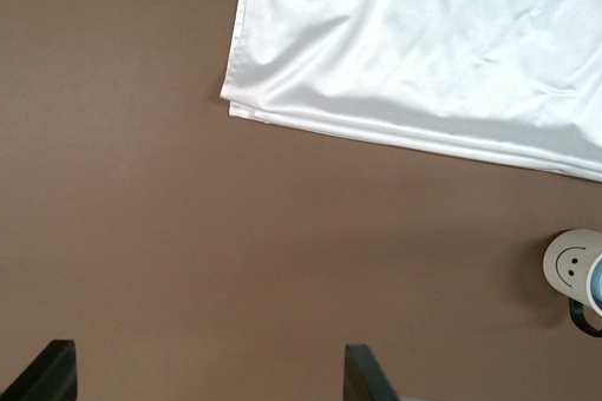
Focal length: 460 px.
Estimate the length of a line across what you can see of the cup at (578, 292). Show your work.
Actual span ≈ 12.4 cm
Opposite edges: (578, 229), (578, 327)
Span in the image = 327 − 229 = 98 px
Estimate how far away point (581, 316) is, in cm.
57.0
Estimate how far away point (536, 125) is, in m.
0.563
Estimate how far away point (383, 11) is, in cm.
55.1
